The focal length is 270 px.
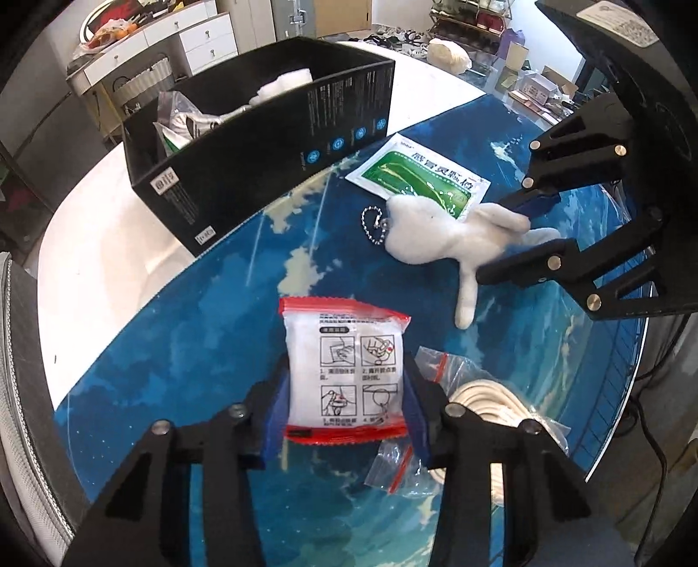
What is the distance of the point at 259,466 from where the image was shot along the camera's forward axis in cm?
6.3

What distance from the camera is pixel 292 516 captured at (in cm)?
9.6

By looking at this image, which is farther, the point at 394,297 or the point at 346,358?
the point at 394,297

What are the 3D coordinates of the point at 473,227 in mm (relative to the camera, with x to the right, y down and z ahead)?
(67, -33, 128)

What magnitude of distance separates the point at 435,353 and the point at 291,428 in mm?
78

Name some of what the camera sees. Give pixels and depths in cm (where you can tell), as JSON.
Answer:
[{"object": "white marble table", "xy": [100, 262]}, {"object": "green-printed pouch", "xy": [172, 135], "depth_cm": 13.2}, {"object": "ball chain", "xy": [371, 223]}]

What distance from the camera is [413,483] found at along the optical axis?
103 mm

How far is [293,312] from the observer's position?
0.383ft

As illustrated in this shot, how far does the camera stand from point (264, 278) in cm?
14.3

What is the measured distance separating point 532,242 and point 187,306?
206mm

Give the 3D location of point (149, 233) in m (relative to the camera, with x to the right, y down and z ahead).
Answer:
(-0.148, -0.042, 0.157)

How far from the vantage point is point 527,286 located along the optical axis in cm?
11.7

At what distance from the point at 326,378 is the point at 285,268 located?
69 mm

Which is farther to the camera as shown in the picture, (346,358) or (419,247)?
(419,247)

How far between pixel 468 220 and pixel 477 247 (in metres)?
0.016

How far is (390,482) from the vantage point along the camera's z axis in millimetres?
104

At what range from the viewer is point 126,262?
14.9 cm
